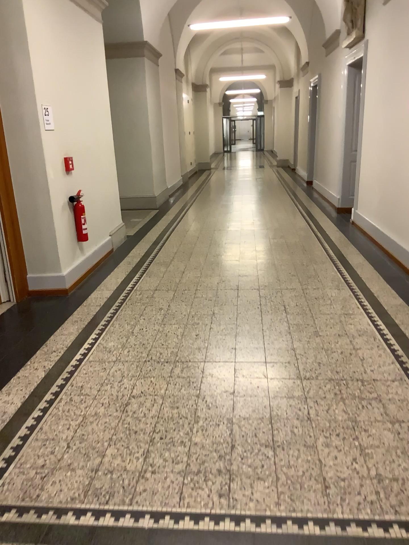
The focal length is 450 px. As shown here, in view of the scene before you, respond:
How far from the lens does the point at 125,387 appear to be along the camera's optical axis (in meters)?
2.72

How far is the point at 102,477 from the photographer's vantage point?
201 cm

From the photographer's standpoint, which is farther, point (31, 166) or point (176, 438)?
point (31, 166)

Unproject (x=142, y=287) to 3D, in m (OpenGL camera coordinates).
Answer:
(-0.60, -0.20, -4.43)

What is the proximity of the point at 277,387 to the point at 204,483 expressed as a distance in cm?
85

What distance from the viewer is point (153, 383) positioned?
276 centimetres

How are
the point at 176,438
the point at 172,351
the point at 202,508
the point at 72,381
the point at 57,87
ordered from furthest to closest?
the point at 57,87
the point at 172,351
the point at 72,381
the point at 176,438
the point at 202,508

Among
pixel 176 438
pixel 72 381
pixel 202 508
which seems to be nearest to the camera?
pixel 202 508

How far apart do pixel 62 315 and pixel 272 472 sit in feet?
8.02

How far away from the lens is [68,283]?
14.7 feet

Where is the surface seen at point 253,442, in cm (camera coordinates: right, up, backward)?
(24, -85, -219)

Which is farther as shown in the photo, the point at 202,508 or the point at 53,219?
the point at 53,219

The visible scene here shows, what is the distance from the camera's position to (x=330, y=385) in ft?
8.68

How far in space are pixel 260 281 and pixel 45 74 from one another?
2.75 meters

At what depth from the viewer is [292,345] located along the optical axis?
3.16 metres

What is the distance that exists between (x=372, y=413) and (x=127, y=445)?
1273 mm

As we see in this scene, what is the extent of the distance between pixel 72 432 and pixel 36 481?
343 mm

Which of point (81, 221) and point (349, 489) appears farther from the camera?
point (81, 221)

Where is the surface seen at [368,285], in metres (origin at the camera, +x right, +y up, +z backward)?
(1.52, -0.17, -4.18)

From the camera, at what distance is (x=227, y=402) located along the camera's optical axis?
2.53 meters

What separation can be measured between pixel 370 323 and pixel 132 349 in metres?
1.79

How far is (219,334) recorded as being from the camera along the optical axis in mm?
3385

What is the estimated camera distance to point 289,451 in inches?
83.5
